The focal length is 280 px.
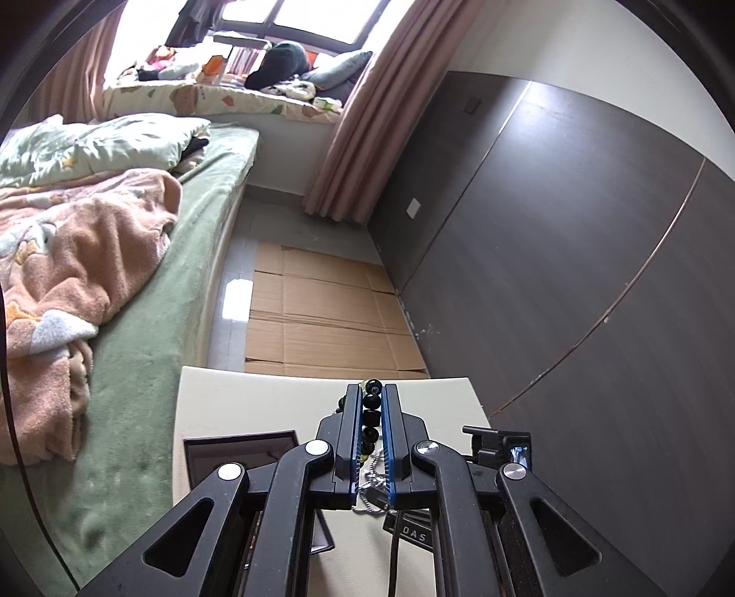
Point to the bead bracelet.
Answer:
(371,404)

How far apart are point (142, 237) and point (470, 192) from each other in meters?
1.05

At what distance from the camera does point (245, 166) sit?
824mm

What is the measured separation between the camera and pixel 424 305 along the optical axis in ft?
3.83

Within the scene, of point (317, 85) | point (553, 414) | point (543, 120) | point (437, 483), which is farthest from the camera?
point (317, 85)

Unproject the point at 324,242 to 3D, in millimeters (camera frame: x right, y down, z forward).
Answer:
(-241, -404, 1441)

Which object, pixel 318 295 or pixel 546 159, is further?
pixel 318 295

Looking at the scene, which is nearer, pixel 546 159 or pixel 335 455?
pixel 335 455

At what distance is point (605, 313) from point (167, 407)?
32.67 inches

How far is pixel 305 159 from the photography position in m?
1.39

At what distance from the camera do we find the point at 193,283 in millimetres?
377

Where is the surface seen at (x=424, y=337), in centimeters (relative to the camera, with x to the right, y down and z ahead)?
(22.3, 7.3, 113.4)

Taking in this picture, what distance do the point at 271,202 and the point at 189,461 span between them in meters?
1.63

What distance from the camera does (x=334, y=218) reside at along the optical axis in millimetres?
1565

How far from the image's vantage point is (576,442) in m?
0.51

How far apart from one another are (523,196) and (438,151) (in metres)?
0.61

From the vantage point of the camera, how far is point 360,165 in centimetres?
134.4

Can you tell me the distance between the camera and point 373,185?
1.50 meters
